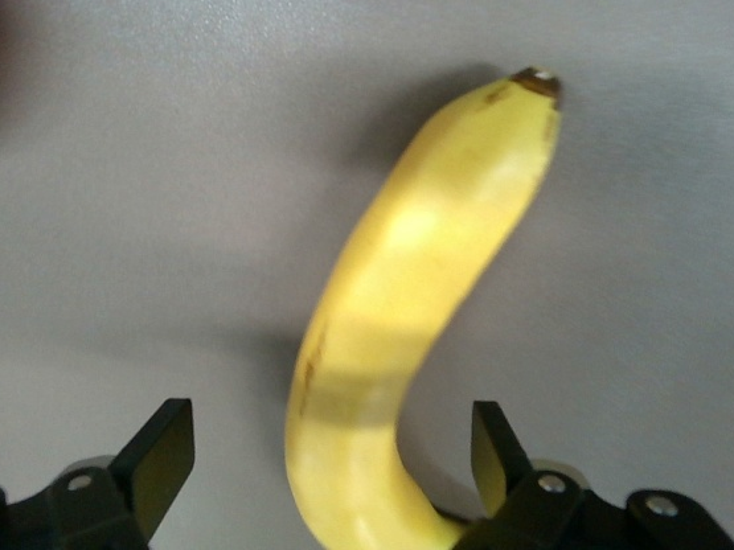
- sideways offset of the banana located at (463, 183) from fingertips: 36 mm to the right
